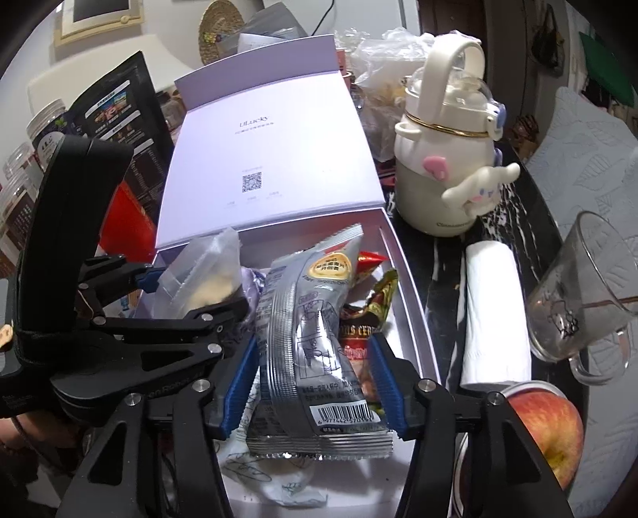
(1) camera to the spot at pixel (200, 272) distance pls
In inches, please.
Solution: 5.5in or so.
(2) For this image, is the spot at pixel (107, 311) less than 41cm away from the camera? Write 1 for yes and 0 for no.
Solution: 1
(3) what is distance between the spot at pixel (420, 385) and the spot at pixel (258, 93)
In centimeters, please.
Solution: My estimate is 33.3cm.
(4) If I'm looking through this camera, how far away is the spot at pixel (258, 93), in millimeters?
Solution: Looks like 245mm.
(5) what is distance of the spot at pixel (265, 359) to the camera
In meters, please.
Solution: I'd say 0.105m.
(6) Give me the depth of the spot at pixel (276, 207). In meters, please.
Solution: It's roughly 0.200m from the lens.
